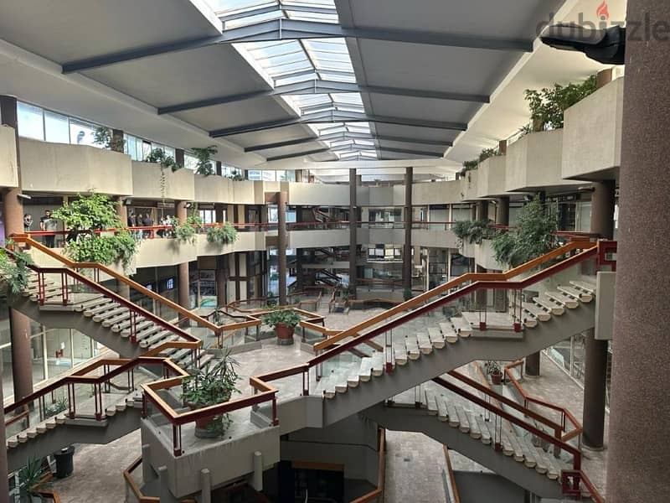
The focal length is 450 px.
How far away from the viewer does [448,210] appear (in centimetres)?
2795

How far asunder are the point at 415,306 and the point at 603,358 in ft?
13.6

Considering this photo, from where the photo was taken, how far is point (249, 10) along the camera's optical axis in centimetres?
1098

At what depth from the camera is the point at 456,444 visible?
8555 mm

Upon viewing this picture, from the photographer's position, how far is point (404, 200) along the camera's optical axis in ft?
91.0

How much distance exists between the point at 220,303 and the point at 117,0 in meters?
17.8

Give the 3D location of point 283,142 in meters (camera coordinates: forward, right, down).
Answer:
(23.97, -2.72, -5.77)

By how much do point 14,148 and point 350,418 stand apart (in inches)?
383

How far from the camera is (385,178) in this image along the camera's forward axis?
36.9 meters

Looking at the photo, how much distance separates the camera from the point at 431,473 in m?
10.1

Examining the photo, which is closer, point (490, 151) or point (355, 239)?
point (490, 151)

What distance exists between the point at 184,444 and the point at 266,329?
763 cm

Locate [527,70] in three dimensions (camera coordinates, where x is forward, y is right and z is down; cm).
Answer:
(1075, 455, -429)

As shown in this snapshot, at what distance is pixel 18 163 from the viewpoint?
11195 mm

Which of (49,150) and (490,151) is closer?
(49,150)

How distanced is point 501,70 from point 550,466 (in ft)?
31.2

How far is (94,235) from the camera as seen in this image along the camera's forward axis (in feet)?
39.5

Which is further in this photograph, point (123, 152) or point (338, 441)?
point (123, 152)

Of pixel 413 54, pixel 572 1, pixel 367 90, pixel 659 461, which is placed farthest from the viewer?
pixel 367 90

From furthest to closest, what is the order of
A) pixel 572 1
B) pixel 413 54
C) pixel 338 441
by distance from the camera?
pixel 413 54 → pixel 338 441 → pixel 572 1

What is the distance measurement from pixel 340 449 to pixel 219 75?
10.9 meters

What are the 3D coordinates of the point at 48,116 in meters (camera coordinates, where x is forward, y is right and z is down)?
(13.51, -8.51, -4.00)

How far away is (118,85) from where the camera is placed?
13.2 m
